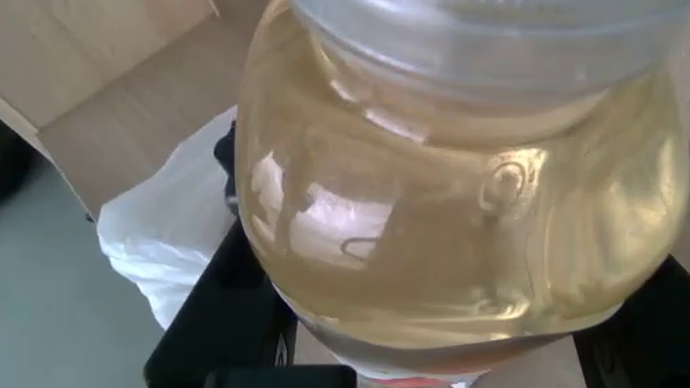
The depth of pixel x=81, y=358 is 130.7 cm.
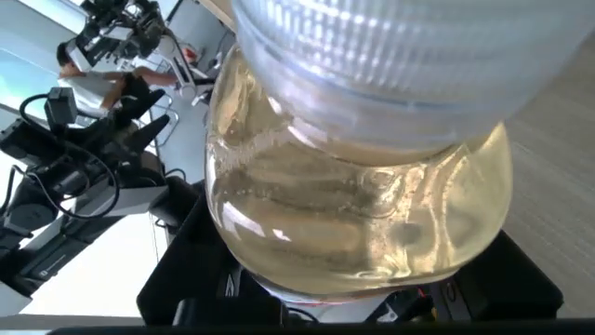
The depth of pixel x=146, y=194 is 58.8 cm.
